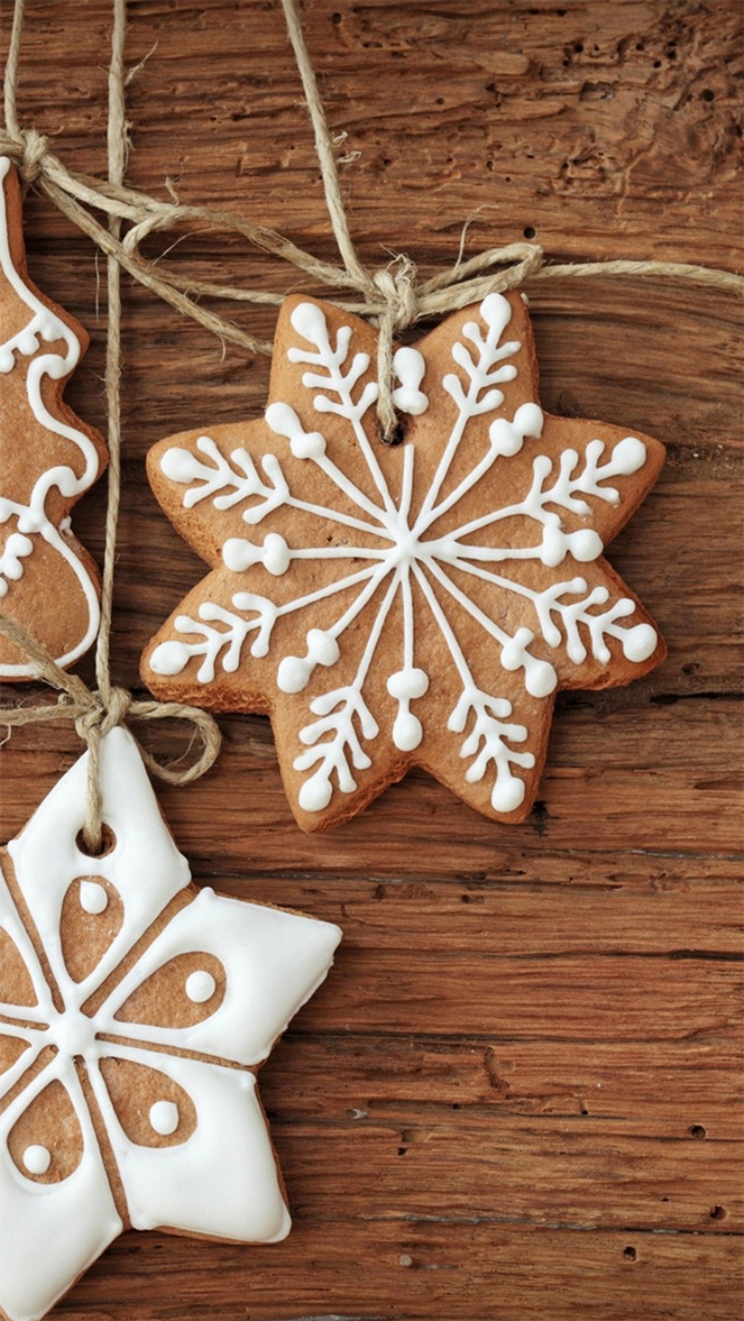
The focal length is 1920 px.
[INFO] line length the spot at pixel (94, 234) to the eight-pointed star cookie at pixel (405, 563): 0.070 metres.
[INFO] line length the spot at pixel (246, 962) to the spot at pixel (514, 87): 0.144 metres.
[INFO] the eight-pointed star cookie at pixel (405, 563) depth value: 0.287 metres.
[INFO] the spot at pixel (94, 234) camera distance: 0.294 metres.
